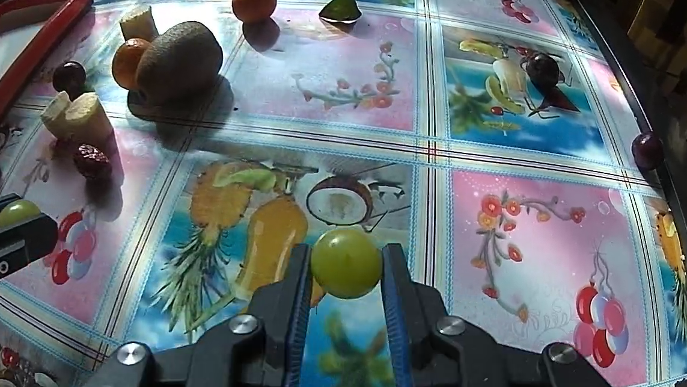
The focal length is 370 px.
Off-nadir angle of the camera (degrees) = 32
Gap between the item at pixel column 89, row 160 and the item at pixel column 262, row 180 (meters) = 0.063
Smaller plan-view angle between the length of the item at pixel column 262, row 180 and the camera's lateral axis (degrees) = 1
